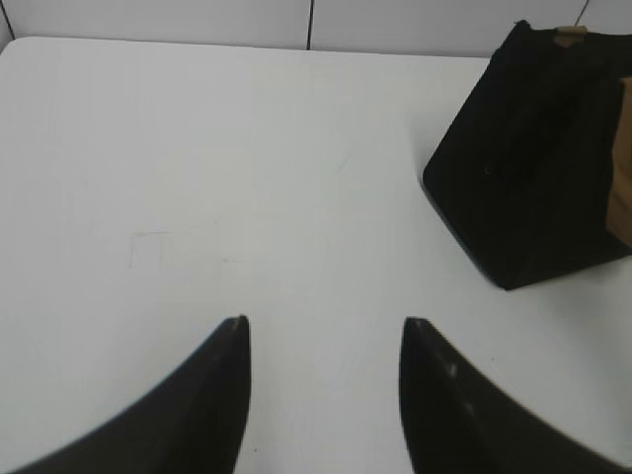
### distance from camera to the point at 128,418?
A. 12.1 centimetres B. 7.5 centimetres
B

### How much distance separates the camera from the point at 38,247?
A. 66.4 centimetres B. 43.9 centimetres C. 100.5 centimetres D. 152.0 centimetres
B

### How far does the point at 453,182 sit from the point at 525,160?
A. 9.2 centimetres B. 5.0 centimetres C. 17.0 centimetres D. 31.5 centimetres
A

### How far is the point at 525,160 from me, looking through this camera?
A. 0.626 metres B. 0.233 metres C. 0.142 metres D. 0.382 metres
D

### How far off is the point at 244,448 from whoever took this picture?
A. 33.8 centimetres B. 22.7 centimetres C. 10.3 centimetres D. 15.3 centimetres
A

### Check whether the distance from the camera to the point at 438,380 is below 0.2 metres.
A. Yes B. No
A

